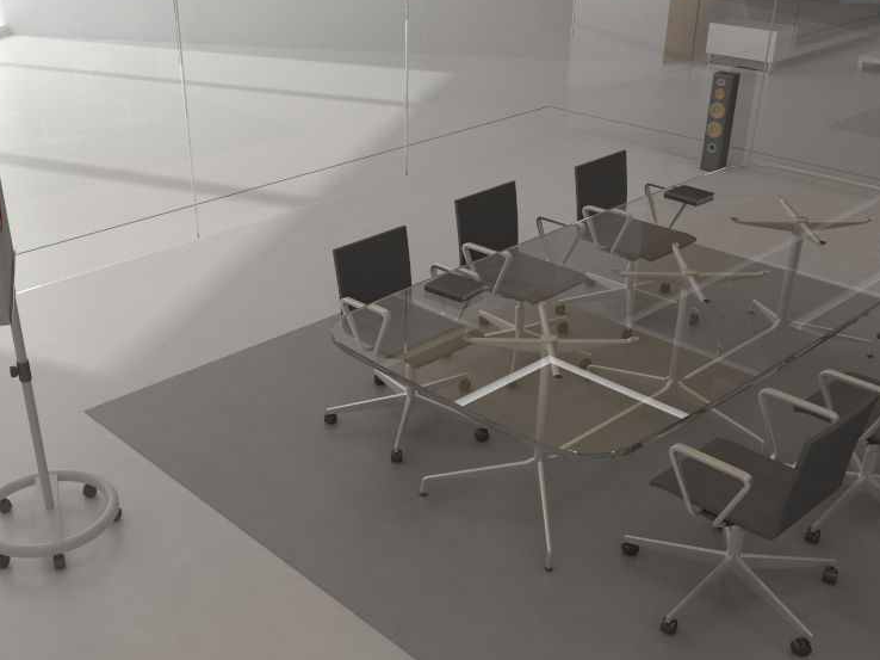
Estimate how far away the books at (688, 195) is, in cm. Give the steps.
Endpoints: (666, 189), (711, 201)
Physical size ~ 22.9 cm
Apparent size = sqrt((711 - 666)**2 + (201 - 189)**2) = 47 px
Focal length ~ 1060 px
Distance from the camera = focal length * physical size / apparent size = 1060 * 22.9 / 47 = 516.5 cm
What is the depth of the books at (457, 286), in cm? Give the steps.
Endpoints: (428, 280), (479, 293)
Physical size ~ 21.1 cm
Apparent size = sqrt((479 - 428)**2 + (293 - 280)**2) = 53 px
Distance from the camera = focal length * physical size / apparent size = 1060 * 21.1 / 53 = 422.0 cm
